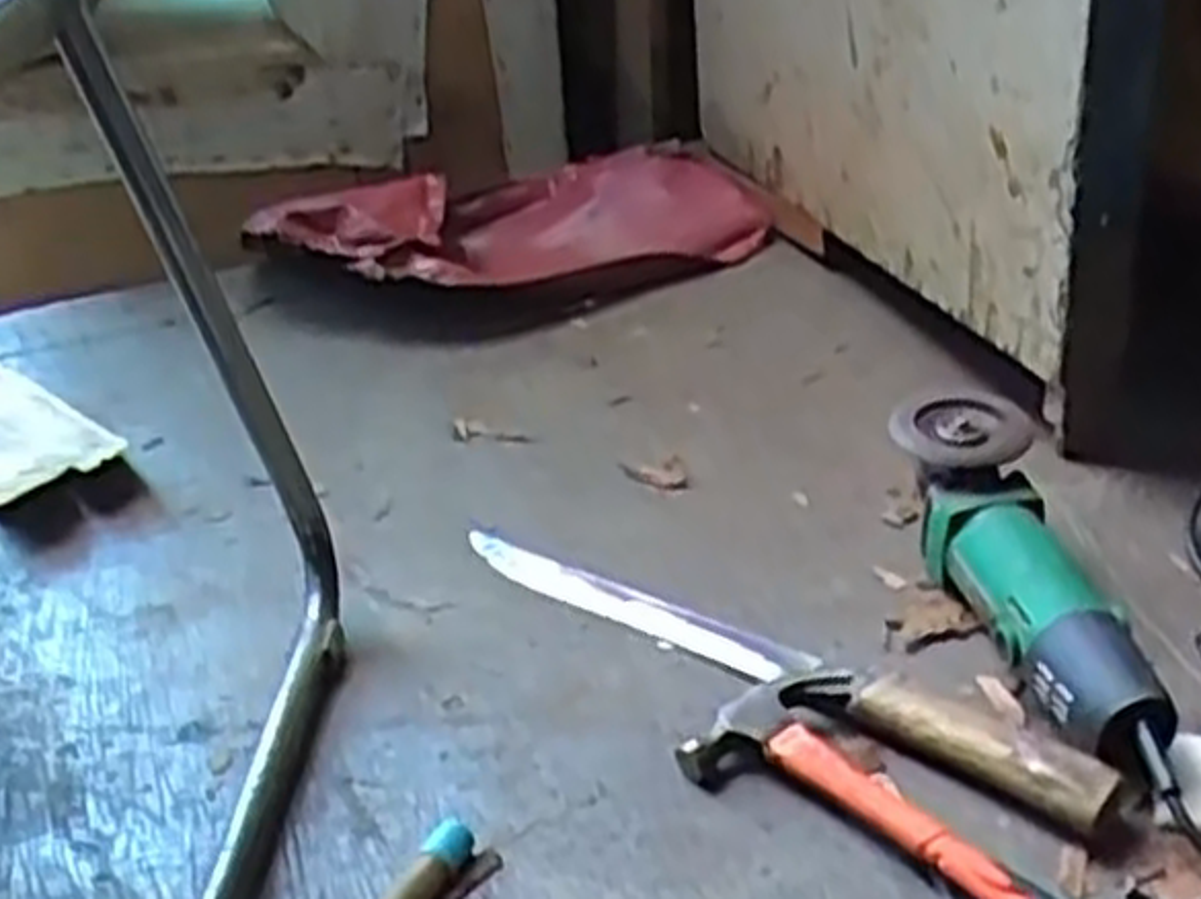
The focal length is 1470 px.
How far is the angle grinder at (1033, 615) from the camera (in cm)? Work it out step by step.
Edge pixels: (953, 389), (1156, 790)
True size ≈ 25.7 cm
Size in the image = √((1156 − 953)² + (790 − 389)²) = 449 px
Depth = focal length × true size / size in the image = 1470 × 25.7 / 449 = 84.1 cm
